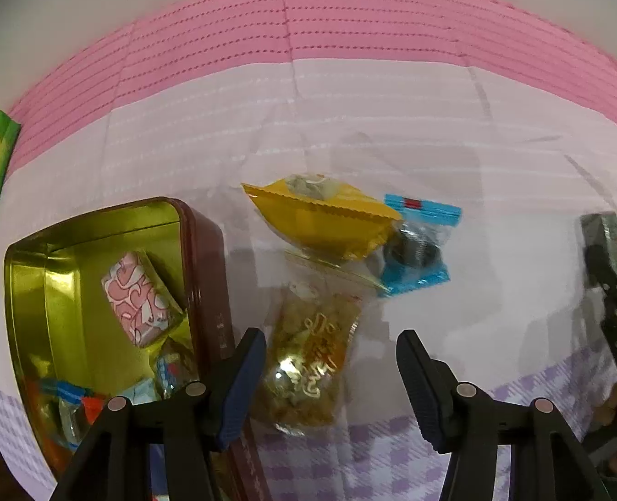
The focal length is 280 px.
What's the range from the camera to the spot at column 519, row 242, in cm? -> 13.8
I want to know how far the spot at column 278, row 134 is from the camera. (in cm) -> 15.4
what depth is the spot at column 277, row 31 at
(in cm) -> 16.5
does the camera sit more than 20 centimeters from the spot at column 373, row 90
True or false? -> False.
Compute the depth of the spot at column 208, row 159 in camera coordinates. (in cm) -> 15.4
Estimate the true distance between the spot at column 208, row 159 and the spot at column 278, row 134. (in cm) -> 4.4
Does the spot at column 478, row 478 appear deeper in the image than the spot at column 214, row 79? True or false? -> False.
